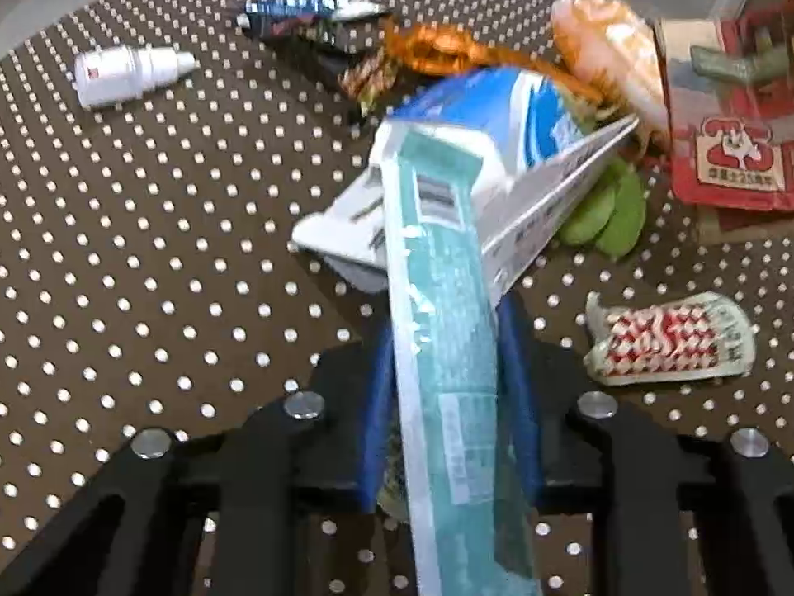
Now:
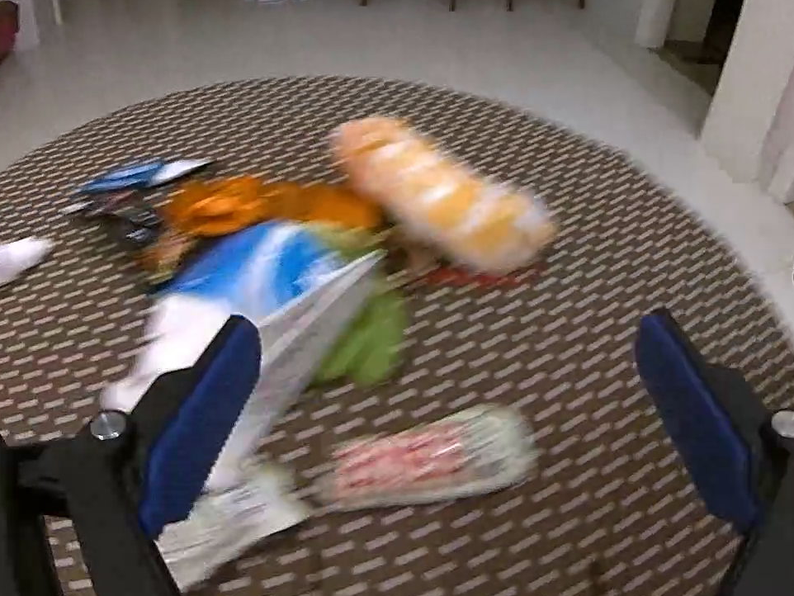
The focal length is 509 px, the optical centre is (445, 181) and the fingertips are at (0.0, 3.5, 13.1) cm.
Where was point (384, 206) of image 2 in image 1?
[611, 83]
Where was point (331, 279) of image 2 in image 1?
[598, 134]
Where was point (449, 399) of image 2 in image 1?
[675, 285]
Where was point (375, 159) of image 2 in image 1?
[607, 35]
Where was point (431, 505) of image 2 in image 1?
[685, 385]
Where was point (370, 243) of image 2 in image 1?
[600, 115]
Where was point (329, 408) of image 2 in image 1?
[570, 275]
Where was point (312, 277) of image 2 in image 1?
[560, 133]
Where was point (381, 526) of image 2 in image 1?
[647, 403]
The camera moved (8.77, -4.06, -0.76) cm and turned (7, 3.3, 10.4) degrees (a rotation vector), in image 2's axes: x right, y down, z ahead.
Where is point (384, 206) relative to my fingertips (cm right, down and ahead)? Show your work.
Match in image 1: (611, 83)
Lens distortion: small
Without the rotation = (611, 83) rotated by (-7, -3.3, -10.4) degrees = (562, 122)
Shift in x = 562 - 384 = 178 px
Pixels from centre = 562 - 445 = 117 px
Depth = (focal length * move right - pixels from centre * move ahead) / shift = (509 * 8.77 - 117 * (-0.76)) / 178 = (4463.93 - (-88.92)) / 178 = 4552.85 / 178 = 25.6 cm
Right of the camera = (x - centre x) * depth / focal length = (384 - 445) * 25.6 / 509 = -3.1 cm
Down from the camera = (y - centre y) * depth / focal length = (206 - 181) * 25.6 / 509 = 1.3 cm
From the fingertips = (right, down, depth) - fingertips = (-3.1, 1.3, 25.6) - (0.0, 3.5, 13.1) = (-3.1, -2.2, 12.5) cm
Between the fingers? no
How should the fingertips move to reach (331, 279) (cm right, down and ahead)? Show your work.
Match in image 1: (598, 134)
Lens distortion: small
Without the rotation = (598, 134) rotated by (-7, -3.3, -10.4) degrees = (561, 173)
Shift in x = 561 - 331 = 230 px
Pixels from centre = 561 - 445 = 116 px
Depth = (focal length * move right - pixels from centre * move ahead) / shift = (509 * 8.77 - 116 * (-0.76)) / 230 = (4463.93 - (-88.16)) / 230 = 4552.09 / 230 = 19.8 cm
Right of the camera ~ -4.6 cm
Down from the camera ~ 3.9 cm
From the fingertips = (right, down, depth) - fingertips = (-4.6, 3.9, 19.8) - (0.0, 3.5, 13.1) = (-4.6, 0.4, 6.7) cm
Between the fingers? no
